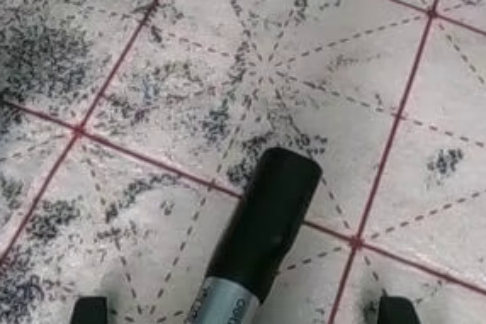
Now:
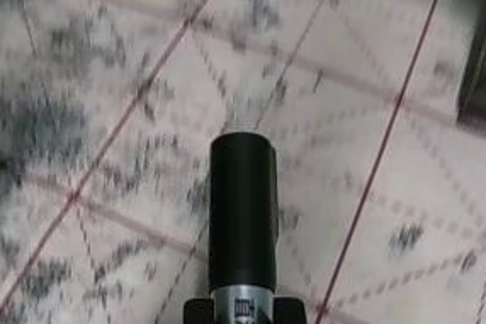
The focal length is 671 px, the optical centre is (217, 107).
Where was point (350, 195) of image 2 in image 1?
[382, 118]
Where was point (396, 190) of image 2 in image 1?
[432, 110]
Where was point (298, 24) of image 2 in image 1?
out of view
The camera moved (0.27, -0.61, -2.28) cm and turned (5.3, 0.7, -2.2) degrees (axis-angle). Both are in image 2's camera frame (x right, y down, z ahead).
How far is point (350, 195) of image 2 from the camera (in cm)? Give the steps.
Same point in image 1: (382, 118)
Lens distortion: small
With the camera's turn undone = (382, 118) rotated by (-5.3, -0.7, 2.2) degrees = (373, 186)
Disparity in x = 373 − 350 = 23 px
Pixels from centre = 373 − 217 = 156 px
Depth = (focal length × move right − pixels from centre × move ahead) / disparity = (671 × 0.27 − 156 × (-2.28)) / 23 = (181.17 − (-355.68)) / 23 = 536.85 / 23 = 23.3 cm
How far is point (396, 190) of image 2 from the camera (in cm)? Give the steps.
Same point in image 1: (432, 110)
Lens distortion: small
With the camera's turn undone = (432, 110) rotated by (-5.3, -0.7, 2.2) degrees = (423, 180)
Disparity in x = 423 − 396 = 27 px
Pixels from centre = 423 − 217 = 206 px
Depth = (focal length × move right − pixels from centre × move ahead) / disparity = (671 × 0.27 − 206 × (-2.28)) / 27 = (181.17 − (-469.68)) / 27 = 650.85 / 27 = 24.1 cm
